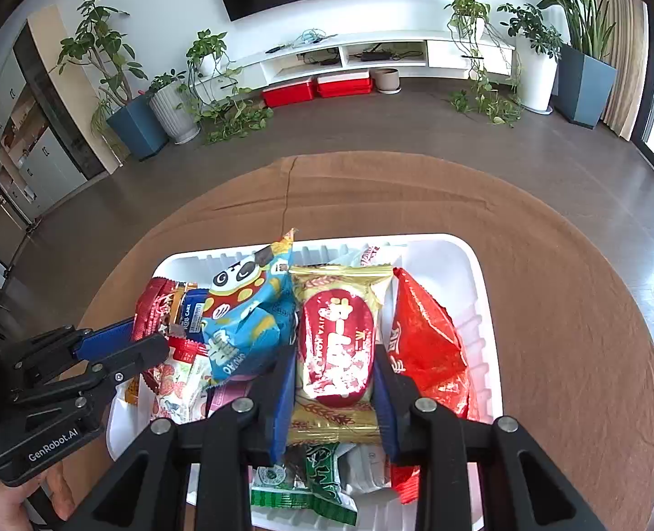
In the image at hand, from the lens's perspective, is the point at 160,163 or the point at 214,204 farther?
the point at 160,163

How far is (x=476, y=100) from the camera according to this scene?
1214 mm

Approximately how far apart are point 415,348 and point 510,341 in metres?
0.094

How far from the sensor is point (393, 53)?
4.338 feet

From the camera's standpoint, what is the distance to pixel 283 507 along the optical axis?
105mm

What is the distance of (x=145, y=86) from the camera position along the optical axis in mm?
1448

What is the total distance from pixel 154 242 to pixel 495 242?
1.239 feet

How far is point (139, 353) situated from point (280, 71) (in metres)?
2.001

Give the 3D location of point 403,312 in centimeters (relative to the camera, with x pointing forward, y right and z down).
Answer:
(12.8, 3.6, 2.2)

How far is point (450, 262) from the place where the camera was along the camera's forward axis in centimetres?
17.9

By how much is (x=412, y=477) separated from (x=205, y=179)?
1.540 meters

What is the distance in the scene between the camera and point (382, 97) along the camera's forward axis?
58.63 inches

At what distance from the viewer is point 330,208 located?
0.263 metres

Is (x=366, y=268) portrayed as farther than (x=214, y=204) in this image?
No

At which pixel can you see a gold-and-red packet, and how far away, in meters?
(336,349), 0.105 meters

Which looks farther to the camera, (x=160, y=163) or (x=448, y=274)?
(x=160, y=163)

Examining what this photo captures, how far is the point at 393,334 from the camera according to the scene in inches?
5.12

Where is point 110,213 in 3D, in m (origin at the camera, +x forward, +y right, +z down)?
(1.540, -1.566, -0.401)

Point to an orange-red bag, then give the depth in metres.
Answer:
(423, 340), 0.116 metres
